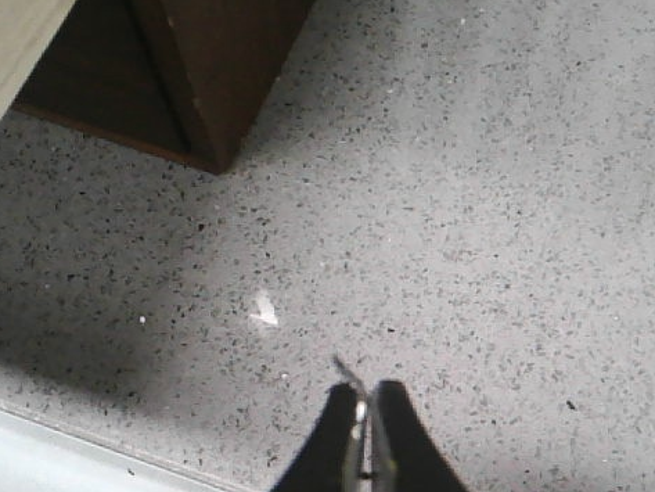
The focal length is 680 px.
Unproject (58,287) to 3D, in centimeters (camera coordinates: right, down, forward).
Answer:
(-10.8, 1.7, 28.4)

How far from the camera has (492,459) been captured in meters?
0.245

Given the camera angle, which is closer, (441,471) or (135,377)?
(441,471)

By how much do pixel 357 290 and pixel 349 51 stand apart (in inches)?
4.79

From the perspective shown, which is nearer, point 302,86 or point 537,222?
point 537,222

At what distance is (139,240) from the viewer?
290 millimetres

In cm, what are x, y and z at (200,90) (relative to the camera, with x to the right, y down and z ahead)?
(-4.5, -5.6, 24.8)

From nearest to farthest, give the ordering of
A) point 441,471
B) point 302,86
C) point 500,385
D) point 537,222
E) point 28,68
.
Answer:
point 441,471 < point 28,68 < point 500,385 < point 537,222 < point 302,86

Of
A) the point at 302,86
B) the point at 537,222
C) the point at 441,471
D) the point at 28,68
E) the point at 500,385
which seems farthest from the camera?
the point at 302,86

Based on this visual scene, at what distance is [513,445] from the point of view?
0.247 meters

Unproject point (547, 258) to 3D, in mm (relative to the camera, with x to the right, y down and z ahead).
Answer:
(91, 5, 276)

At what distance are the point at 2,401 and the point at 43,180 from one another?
95mm

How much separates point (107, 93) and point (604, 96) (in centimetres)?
21.7

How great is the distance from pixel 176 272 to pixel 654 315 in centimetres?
19.4

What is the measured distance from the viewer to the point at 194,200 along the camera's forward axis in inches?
11.66

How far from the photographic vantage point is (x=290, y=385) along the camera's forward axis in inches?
10.28

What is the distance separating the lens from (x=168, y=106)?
0.854 feet

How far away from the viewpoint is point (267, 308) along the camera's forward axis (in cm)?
27.5

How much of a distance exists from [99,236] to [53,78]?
0.212ft

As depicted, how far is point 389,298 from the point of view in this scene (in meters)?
0.273

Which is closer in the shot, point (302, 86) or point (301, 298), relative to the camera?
point (301, 298)

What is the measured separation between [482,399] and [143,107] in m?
0.172

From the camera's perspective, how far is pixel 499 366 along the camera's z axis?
10.20 inches
